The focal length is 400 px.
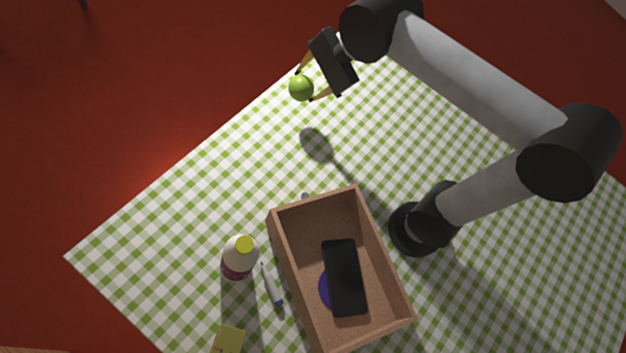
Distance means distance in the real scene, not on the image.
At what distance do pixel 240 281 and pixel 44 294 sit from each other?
2.942 feet

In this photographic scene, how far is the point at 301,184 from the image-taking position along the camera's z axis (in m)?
0.920

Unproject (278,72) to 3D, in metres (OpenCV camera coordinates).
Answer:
(-0.161, -0.482, 1.894)

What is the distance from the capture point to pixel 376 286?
2.831 ft

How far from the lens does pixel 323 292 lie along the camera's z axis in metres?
0.825

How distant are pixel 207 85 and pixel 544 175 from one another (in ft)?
4.910

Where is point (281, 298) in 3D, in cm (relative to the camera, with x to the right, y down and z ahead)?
(-6.2, 24.1, 79.4)

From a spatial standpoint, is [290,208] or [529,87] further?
[529,87]

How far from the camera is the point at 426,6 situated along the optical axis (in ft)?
7.727

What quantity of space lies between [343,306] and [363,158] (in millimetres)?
361

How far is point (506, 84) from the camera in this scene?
57.0cm

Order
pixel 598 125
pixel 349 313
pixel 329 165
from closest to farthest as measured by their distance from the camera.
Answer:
1. pixel 598 125
2. pixel 349 313
3. pixel 329 165

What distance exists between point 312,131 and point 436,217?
0.371m

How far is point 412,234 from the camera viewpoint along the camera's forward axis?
885mm

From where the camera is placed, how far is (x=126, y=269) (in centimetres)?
75.5

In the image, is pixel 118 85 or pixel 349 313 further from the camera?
pixel 118 85

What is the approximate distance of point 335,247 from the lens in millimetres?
863
